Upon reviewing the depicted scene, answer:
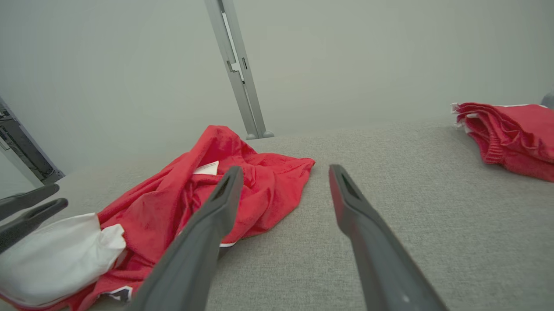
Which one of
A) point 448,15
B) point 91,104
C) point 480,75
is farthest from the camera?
point 91,104

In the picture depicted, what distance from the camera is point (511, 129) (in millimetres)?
232

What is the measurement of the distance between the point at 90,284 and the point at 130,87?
2.485 ft

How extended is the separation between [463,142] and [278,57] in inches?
20.80

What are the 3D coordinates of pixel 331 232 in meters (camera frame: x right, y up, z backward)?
(0.055, -0.079, -0.220)

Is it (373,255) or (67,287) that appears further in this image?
(67,287)

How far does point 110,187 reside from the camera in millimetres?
401

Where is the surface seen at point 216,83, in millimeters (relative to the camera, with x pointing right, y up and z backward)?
(-203, 242, -727)

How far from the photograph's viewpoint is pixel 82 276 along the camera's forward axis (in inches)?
7.41

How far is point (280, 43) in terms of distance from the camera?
643 mm

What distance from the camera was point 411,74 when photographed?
0.649 meters

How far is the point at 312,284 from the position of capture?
0.598 feet

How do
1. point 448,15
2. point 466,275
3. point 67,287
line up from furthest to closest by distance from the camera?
1. point 448,15
2. point 67,287
3. point 466,275

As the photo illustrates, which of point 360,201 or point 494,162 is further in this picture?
point 494,162

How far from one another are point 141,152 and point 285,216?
34.60 inches

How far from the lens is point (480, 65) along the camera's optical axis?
0.616m

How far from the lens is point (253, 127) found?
80.3 cm

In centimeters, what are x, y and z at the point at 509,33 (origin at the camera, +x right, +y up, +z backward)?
(65.4, 34.5, -56.5)

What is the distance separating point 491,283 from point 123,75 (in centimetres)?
98.8

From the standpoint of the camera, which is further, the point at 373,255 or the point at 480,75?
the point at 480,75

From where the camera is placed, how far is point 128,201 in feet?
0.829

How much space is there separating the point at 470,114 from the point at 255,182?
31.1 cm

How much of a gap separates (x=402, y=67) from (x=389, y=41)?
0.287 feet
